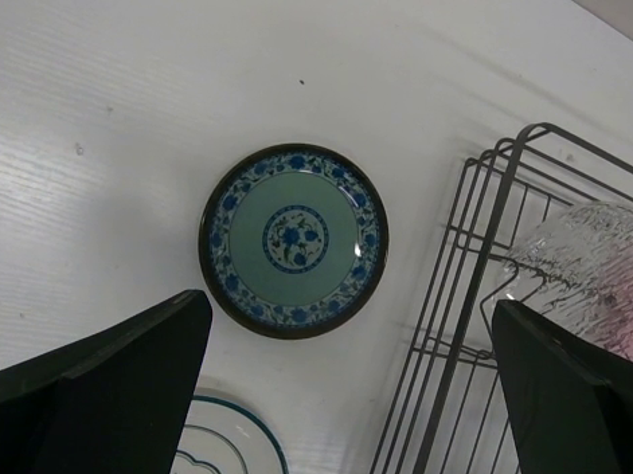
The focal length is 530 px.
Operator: Tell me if the small teal-blue patterned plate at x=293, y=231 is on the right or left side of the gripper as shown in the photo.
Robot: left
Operator: Can you tell me whether moving the gripper 400 mm forward would bring its fingertips beyond the small teal-blue patterned plate at x=293, y=231?
Robot: yes
